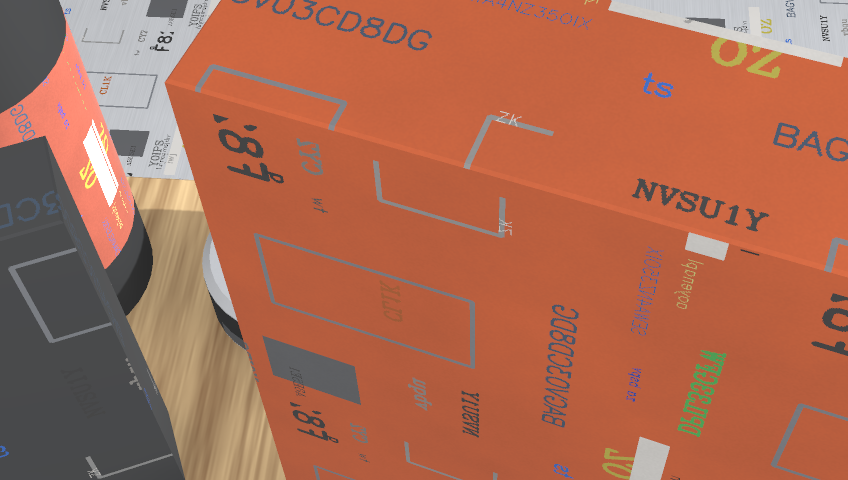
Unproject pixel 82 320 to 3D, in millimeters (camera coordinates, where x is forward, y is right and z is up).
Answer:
(414, -115, -27)

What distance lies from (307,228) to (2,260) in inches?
4.76

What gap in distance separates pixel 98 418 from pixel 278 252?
176mm

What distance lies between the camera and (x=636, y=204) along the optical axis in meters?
0.26

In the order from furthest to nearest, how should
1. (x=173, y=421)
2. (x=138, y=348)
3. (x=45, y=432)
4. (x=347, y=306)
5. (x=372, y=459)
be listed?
(x=173, y=421), (x=138, y=348), (x=45, y=432), (x=372, y=459), (x=347, y=306)

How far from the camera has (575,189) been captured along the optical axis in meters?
0.26

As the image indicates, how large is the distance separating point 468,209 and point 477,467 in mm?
135

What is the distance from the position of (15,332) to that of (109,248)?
0.14 metres

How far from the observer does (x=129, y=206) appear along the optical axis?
1.826 ft

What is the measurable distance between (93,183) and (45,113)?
0.175ft

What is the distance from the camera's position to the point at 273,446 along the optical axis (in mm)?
539

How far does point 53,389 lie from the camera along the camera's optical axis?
0.44m

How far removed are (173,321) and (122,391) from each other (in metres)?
0.12

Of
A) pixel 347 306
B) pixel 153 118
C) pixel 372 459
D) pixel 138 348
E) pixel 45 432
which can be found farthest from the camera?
pixel 153 118

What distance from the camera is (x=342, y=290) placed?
32.8cm

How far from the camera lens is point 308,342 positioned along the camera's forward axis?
361 millimetres

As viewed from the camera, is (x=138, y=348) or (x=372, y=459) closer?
(x=372, y=459)

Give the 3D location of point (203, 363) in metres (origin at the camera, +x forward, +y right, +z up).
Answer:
(0.564, -0.101, -0.057)

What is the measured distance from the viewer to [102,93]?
161.8cm

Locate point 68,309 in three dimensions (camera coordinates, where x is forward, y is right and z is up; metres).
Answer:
(0.407, -0.118, -0.023)

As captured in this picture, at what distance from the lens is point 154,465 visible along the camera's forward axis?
0.51 m

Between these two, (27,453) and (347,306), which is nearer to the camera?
(347,306)

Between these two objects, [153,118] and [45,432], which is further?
[153,118]
